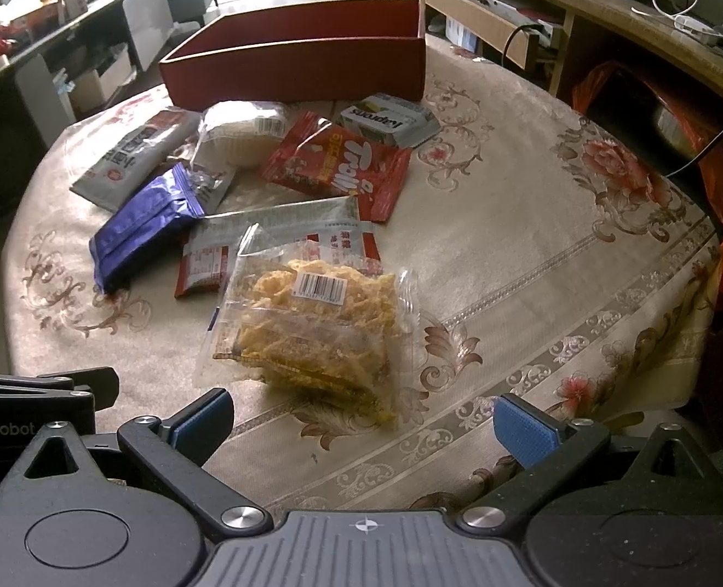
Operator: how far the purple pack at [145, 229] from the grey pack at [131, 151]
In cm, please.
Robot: Roughly 10.4 centimeters in a straight line.
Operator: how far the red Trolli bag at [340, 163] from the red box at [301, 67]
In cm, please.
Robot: Roughly 14.5 centimeters in a straight line.
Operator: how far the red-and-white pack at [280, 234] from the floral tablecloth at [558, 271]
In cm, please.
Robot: Roughly 18.5 centimeters in a straight line.
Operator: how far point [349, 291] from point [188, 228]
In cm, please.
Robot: Roughly 13.4 centimeters in a straight line.
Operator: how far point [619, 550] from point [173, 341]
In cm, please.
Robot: Roughly 24.2 centimeters in a straight line.
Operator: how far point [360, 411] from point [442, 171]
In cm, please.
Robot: Roughly 20.1 centimeters in a straight line.
